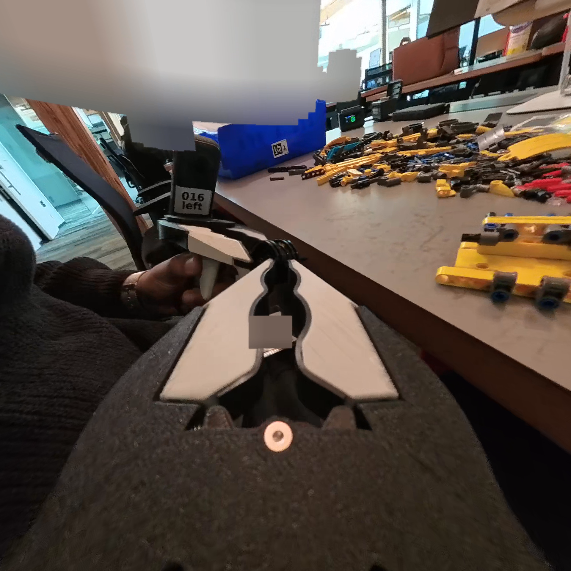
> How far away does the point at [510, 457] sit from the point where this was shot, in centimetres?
16.9 cm
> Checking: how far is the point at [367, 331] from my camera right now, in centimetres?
8.5 cm
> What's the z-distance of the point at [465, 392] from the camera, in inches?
5.5 in
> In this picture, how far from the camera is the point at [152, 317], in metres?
0.274 m
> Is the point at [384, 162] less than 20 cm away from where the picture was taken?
No
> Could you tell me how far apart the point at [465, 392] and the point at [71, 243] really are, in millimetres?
4943 mm
